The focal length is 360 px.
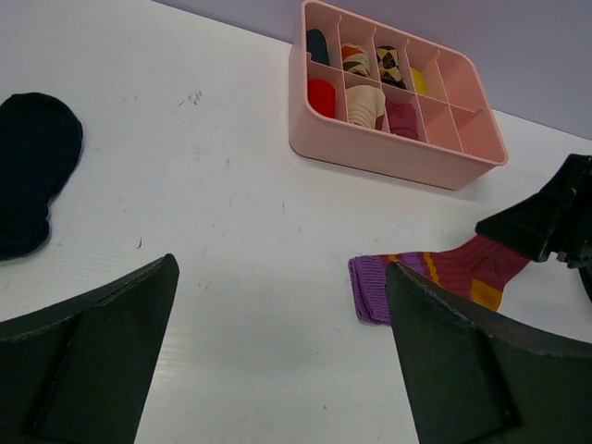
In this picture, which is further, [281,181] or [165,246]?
[281,181]

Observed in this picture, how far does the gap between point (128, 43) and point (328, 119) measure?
0.957 feet

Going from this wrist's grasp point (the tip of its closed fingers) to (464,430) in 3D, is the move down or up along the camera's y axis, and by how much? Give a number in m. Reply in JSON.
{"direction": "down", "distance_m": 0.028}

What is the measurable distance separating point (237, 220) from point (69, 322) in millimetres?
328

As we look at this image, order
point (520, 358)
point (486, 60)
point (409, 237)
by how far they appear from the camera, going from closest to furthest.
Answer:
point (520, 358), point (409, 237), point (486, 60)

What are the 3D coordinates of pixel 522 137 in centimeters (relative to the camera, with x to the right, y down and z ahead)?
(44.5, -17.0, 70.0)

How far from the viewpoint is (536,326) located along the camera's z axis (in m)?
0.487

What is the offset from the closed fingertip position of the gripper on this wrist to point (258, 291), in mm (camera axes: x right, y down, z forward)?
(-32, 53, 229)

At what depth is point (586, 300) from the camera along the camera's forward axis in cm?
54.4

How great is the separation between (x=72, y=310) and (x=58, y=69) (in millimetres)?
445

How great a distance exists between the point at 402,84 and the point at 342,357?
401 mm

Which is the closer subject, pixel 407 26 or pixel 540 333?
pixel 540 333

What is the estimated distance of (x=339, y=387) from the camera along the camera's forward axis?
0.361 meters

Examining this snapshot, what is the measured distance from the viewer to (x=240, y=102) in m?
0.492

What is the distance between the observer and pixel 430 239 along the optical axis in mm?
494

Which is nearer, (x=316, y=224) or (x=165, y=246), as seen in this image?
(x=165, y=246)

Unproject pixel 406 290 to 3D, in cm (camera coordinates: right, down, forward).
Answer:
(3.8, 2.3, 12.2)

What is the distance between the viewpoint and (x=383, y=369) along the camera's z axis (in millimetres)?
386

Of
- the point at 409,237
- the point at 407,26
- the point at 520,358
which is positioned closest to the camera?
the point at 520,358

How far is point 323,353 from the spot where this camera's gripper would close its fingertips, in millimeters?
253

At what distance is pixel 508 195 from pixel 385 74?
0.951 feet

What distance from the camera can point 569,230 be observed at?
0.331 m

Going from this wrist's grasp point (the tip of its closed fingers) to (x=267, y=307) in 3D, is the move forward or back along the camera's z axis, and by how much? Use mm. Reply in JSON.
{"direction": "forward", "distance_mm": 225}

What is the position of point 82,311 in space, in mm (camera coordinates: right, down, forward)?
(-52, 21, 89)

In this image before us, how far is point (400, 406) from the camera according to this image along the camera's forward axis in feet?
1.223

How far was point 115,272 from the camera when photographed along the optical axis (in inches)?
13.37

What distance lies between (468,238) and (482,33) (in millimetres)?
338
